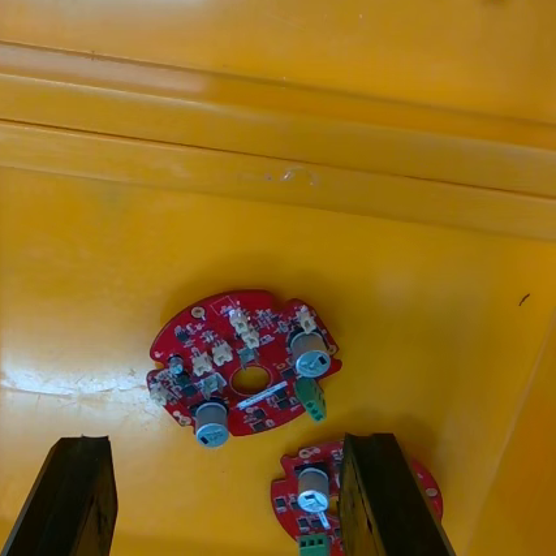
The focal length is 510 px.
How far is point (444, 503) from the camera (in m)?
0.291
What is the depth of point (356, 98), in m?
0.221
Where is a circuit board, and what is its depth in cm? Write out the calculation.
Pixel: (203, 350)
Edges: (149, 393), (328, 333)
Size in the image = sqrt((328 - 149)^2 + (393 - 333)^2) = 189 px
True size: about 9.2 cm
Depth = focal length * true size / size in the image = 510 * 9.2 / 189 = 24.8 cm
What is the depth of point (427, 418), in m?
0.272
